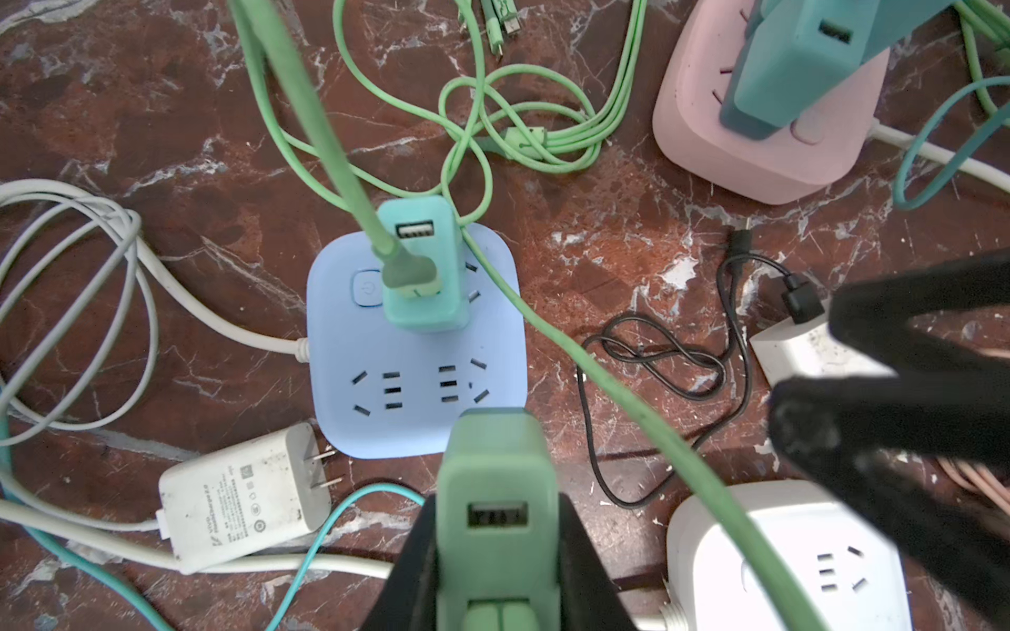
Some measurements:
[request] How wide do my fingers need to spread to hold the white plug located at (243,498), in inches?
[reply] 1.8 in
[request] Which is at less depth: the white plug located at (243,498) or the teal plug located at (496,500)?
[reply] the teal plug
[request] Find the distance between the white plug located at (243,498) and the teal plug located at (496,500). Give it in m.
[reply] 0.150 m
